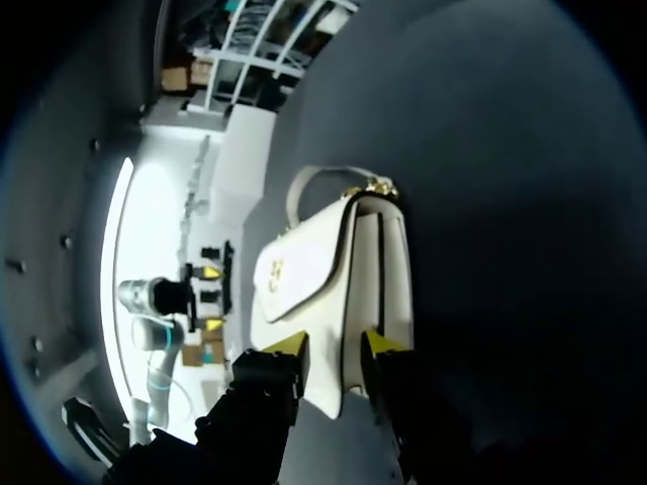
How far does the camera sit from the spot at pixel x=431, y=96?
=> 0.120 m
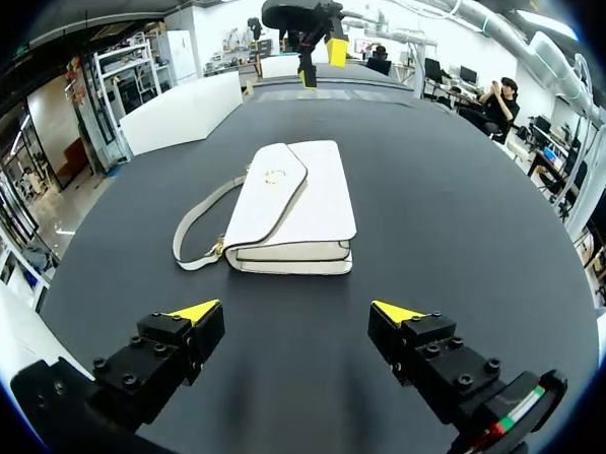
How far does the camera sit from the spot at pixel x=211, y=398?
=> 0.145 m
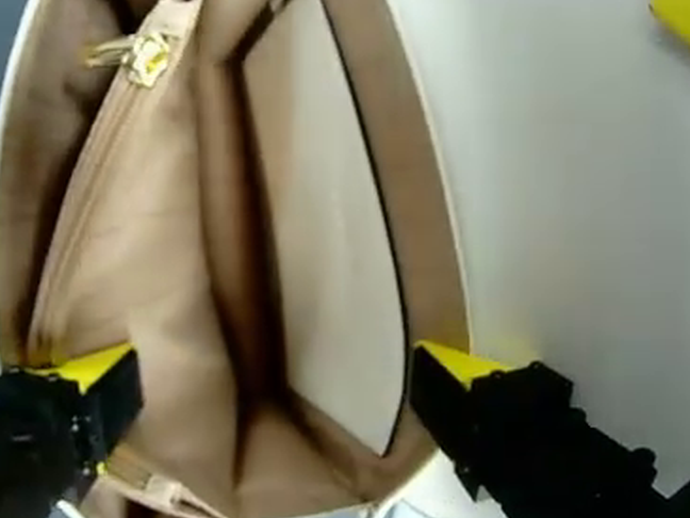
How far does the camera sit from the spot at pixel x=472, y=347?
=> 0.101 m
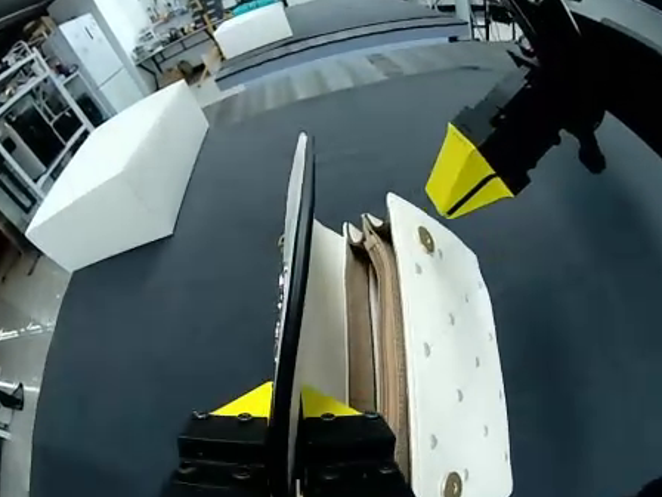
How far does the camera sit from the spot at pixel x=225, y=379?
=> 0.298 m
